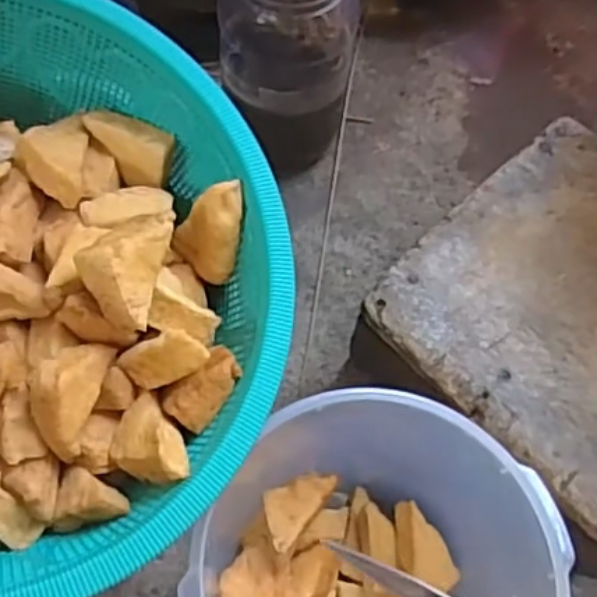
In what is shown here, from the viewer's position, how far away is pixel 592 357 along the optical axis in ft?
1.80

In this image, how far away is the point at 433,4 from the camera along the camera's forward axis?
2.809 feet

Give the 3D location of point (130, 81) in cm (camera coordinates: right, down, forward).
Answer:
(-10.7, -13.8, 49.3)

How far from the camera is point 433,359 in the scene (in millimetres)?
541

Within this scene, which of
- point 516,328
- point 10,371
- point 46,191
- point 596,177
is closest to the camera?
point 10,371

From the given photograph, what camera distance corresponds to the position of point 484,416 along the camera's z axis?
529mm

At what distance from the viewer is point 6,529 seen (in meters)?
0.43

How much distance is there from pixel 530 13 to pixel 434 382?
50.9 cm

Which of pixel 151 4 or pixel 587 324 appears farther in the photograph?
pixel 151 4

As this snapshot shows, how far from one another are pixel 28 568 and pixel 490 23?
0.71m

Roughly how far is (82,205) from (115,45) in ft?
0.33

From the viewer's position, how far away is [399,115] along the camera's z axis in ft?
2.62

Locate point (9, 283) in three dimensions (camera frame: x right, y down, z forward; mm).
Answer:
(-169, -9, 450)

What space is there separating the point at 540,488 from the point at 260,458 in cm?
20.5

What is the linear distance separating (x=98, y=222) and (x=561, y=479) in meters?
0.33

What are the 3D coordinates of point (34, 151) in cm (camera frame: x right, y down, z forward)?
(-16.6, -9.3, 48.5)

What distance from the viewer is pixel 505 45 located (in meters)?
0.84

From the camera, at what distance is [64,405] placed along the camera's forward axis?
0.42 m

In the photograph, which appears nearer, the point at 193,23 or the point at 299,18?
the point at 299,18

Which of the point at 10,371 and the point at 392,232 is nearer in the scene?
the point at 10,371

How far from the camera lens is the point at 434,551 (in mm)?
552

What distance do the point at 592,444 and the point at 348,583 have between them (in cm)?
19.6

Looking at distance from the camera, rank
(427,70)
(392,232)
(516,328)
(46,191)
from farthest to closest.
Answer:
(427,70), (392,232), (516,328), (46,191)
